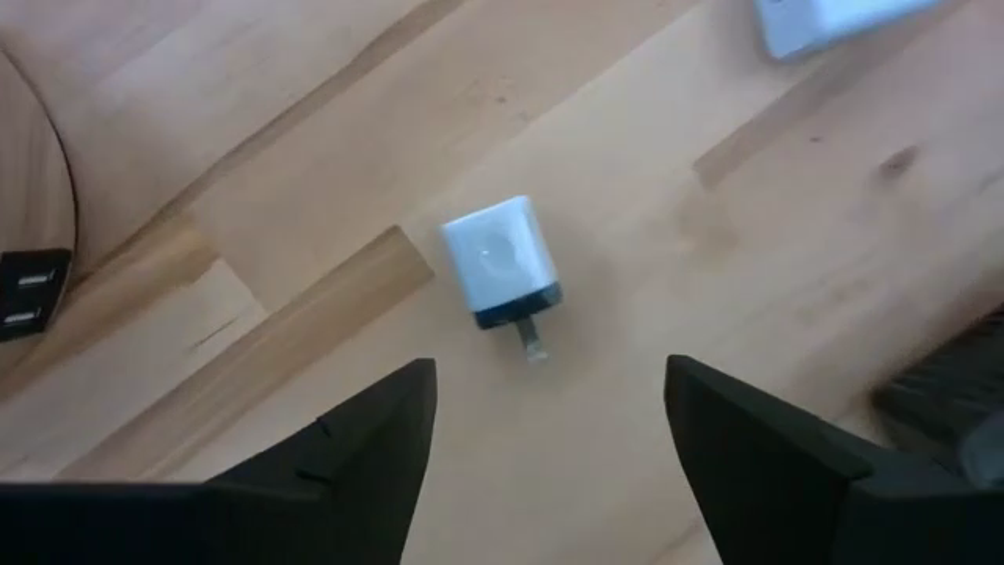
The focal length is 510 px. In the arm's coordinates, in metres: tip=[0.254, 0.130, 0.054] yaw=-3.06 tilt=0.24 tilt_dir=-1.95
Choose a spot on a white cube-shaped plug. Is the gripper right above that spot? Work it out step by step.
White cube-shaped plug: at (502, 266)
Spot straight below the gripper: (515, 315)
Offset right in the picture ≈ -0.007 m
Offset up in the picture ≈ 0.020 m
Picture right, in the arm's axes = (cos(yaw), sin(yaw)) = (cos(-3.06), sin(-3.06)) = (-0.997, -0.082)
Picture up, in the arm's axes = (-sin(yaw), cos(yaw)) = (0.082, -0.997)
Move = offset right · picture right + offset up · picture up = -0.007 · (-0.997, -0.082) + 0.020 · (0.082, -0.997) = (0.009, -0.019) m
New position = tip + move = (0.254, 0.130) + (0.009, -0.019) = (0.263, 0.111) m
Distance to move = √(0.009² + (-0.019)²) = 0.021 m
Lined up (within 0.02 m)? 0.021 ≥ 0.02, so no
